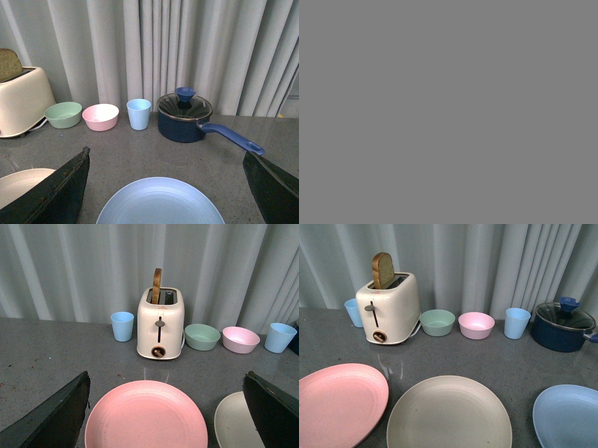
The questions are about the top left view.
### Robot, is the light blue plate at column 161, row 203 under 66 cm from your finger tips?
Yes.

